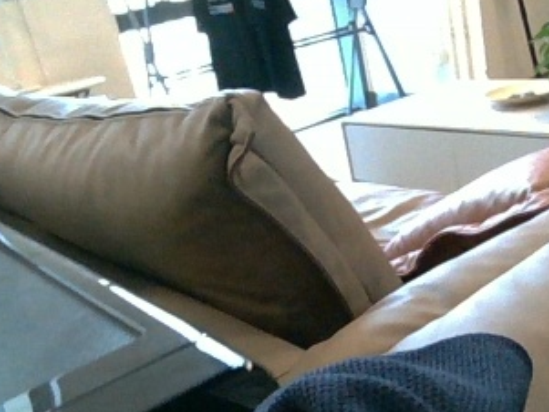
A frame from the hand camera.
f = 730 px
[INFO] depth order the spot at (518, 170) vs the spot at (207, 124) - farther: the spot at (518, 170)
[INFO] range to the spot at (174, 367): 28.0 centimeters
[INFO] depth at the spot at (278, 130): 65.5 centimeters
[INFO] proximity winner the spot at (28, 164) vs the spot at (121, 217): the spot at (121, 217)
